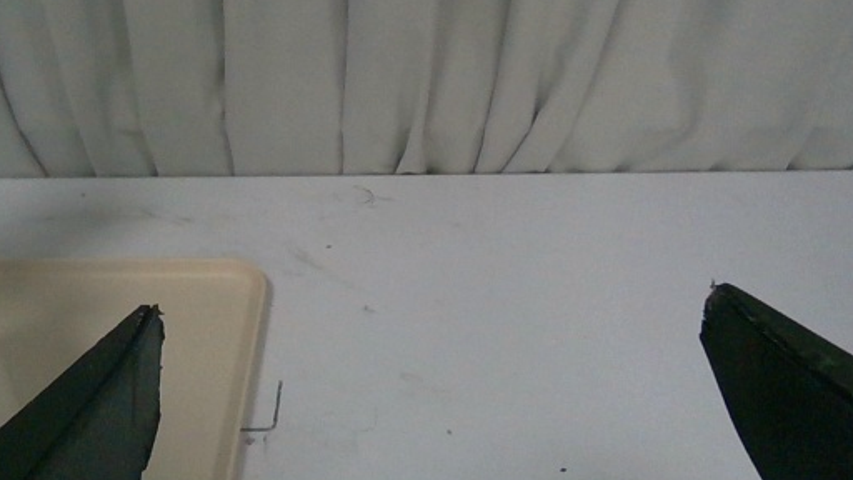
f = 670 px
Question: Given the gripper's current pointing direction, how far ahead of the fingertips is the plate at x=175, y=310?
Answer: Counting only the direction the gripper points, the plate at x=175, y=310 is ahead of the jaw tips by 27.3 centimeters.

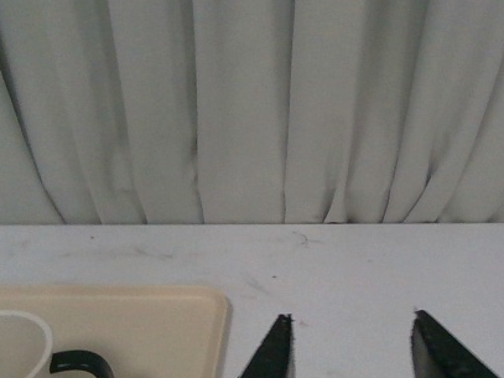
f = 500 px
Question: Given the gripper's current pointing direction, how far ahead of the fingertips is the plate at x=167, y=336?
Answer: Counting only the direction the gripper points, the plate at x=167, y=336 is ahead of the jaw tips by 25.7 centimeters.

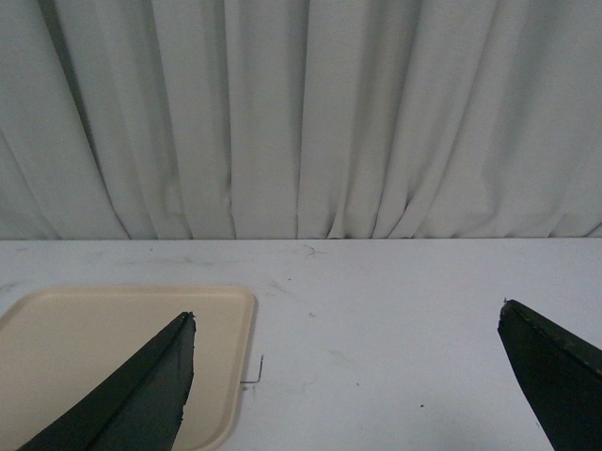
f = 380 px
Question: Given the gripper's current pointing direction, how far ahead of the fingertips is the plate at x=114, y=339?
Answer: Counting only the direction the gripper points, the plate at x=114, y=339 is ahead of the jaw tips by 23.4 centimeters.

